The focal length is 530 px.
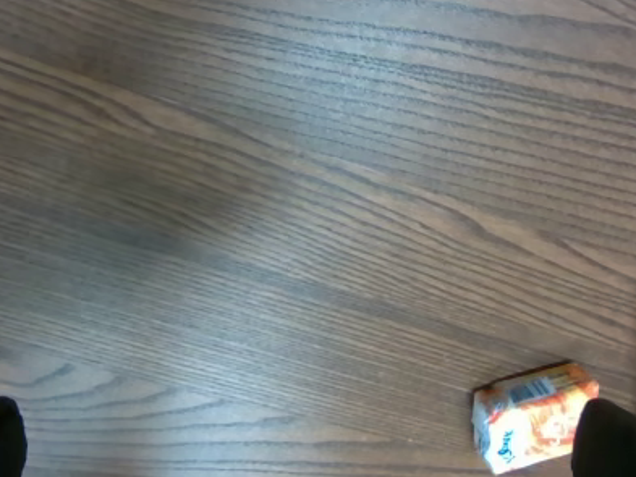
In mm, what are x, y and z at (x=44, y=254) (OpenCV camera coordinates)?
(-150, 9, 279)

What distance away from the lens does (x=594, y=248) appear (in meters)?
0.335

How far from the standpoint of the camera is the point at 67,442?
31.7 cm

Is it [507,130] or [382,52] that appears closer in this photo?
[382,52]

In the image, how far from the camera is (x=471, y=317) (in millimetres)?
336

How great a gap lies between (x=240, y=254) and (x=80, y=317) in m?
0.099

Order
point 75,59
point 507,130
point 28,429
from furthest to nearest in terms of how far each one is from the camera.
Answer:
point 507,130 > point 75,59 > point 28,429

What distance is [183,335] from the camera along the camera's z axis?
308mm

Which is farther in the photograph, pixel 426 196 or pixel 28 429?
pixel 426 196

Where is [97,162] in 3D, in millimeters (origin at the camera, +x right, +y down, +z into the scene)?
(-115, -40, 269)

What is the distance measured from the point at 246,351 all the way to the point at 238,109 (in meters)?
0.144

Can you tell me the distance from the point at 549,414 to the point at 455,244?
124mm

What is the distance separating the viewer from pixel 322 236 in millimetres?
303

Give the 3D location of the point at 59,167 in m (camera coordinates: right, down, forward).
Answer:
(-0.135, -0.037, 0.266)

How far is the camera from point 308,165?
0.288m

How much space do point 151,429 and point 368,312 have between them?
15.5 cm

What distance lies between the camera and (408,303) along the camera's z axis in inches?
12.81

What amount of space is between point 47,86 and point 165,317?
0.456 ft

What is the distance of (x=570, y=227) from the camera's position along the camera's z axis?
327 mm

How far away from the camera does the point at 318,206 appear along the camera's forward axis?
0.296 metres

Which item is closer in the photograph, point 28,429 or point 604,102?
point 28,429

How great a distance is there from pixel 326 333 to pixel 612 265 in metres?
0.187

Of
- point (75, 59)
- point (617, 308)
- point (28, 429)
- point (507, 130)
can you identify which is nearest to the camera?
point (28, 429)
